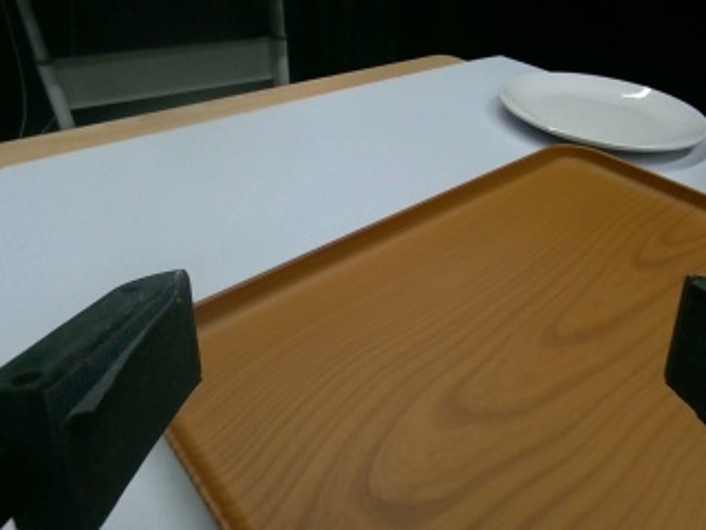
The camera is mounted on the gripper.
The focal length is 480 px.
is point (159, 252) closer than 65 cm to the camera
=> Yes.
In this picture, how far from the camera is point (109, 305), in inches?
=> It's 2.9 in away.
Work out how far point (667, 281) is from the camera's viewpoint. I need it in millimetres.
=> 275 mm or so.
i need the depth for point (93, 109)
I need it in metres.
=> I'd say 1.564 m.
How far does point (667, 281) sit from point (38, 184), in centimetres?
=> 42.4 cm
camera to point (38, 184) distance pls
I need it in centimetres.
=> Estimated at 35.3 cm.
